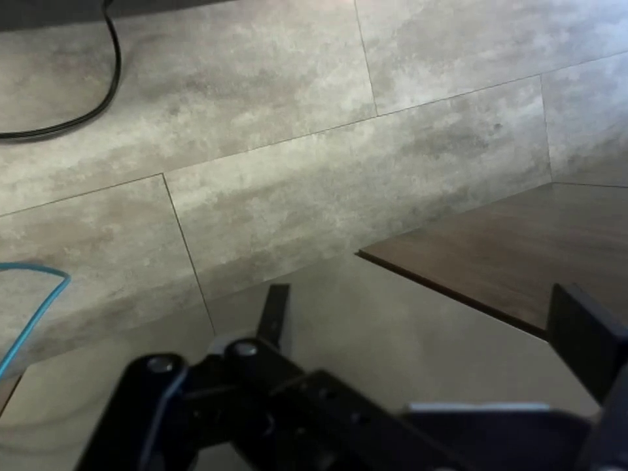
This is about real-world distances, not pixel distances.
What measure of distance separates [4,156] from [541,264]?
2.900ft

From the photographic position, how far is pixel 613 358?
122 mm

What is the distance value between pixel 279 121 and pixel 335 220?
0.806 ft

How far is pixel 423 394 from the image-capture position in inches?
17.48

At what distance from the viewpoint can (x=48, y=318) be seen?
92.2 centimetres

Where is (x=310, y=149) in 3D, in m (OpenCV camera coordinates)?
(-0.007, -0.183, 1.021)

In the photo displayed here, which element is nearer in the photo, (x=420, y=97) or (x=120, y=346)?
(x=120, y=346)

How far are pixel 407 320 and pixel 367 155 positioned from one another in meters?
0.55

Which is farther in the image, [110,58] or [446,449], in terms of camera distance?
[110,58]

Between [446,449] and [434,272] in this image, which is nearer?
[446,449]

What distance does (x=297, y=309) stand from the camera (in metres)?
0.71

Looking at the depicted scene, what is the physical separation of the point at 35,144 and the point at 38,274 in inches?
9.23

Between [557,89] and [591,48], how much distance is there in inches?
5.46

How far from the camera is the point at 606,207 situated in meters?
0.80

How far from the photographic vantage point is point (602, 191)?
89.2 centimetres

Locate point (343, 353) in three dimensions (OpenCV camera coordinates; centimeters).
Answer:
(3.4, 13.7, 55.3)

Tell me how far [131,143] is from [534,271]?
72.9cm

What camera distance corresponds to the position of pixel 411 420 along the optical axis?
0.09 metres

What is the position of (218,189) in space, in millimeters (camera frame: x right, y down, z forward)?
(-193, -93, 977)

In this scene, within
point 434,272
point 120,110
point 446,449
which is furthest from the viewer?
point 120,110

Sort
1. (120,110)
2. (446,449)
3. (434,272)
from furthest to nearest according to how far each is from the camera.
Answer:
(120,110)
(434,272)
(446,449)

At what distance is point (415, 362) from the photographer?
49.6cm

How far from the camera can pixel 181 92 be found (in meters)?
0.92
